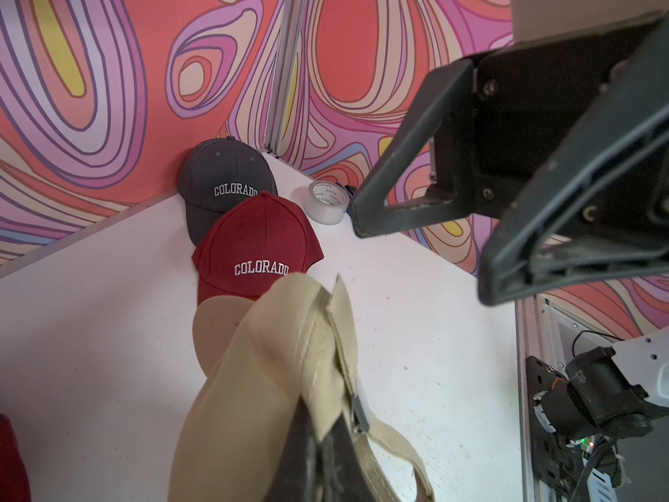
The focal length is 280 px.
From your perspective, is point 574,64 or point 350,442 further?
point 574,64

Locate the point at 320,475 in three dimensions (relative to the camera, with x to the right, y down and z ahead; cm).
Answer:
(-0.3, 5.0, 6.8)

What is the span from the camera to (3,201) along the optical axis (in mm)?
336

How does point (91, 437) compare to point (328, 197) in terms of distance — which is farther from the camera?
point (328, 197)

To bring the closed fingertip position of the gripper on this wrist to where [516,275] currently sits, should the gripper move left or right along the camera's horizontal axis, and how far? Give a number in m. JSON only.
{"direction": "right", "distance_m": 0.055}

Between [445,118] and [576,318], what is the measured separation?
2.560ft

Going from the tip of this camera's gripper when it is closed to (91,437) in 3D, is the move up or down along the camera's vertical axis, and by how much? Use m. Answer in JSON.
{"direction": "down", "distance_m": 0.129}

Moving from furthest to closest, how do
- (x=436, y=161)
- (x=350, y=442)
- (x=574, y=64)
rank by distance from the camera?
1. (x=436, y=161)
2. (x=574, y=64)
3. (x=350, y=442)

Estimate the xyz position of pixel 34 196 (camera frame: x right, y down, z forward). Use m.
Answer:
(-0.423, -0.072, 0.363)

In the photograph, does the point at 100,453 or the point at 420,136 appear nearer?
the point at 420,136

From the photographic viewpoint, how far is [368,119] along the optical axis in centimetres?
67.9

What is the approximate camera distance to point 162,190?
55.8 cm

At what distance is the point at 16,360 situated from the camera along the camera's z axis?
28.8 centimetres

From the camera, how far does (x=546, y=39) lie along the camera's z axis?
11.3 centimetres

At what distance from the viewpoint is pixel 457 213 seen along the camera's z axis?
14.3 centimetres

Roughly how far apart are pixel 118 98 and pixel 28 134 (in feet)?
0.410

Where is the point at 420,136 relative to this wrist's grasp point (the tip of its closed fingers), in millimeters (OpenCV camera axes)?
(42, -93, 22)

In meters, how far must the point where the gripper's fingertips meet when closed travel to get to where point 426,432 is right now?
0.371

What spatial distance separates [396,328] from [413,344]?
36 mm

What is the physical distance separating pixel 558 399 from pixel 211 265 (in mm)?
545

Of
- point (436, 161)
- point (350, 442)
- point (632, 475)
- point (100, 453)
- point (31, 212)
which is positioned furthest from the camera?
point (632, 475)

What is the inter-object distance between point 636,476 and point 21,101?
3.177 ft

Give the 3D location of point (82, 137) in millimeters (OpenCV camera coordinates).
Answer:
(-373, -157, 385)

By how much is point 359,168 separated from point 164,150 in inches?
18.03

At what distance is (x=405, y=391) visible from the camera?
1.388 ft

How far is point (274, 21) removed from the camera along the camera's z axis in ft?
2.018

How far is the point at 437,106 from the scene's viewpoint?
0.120m
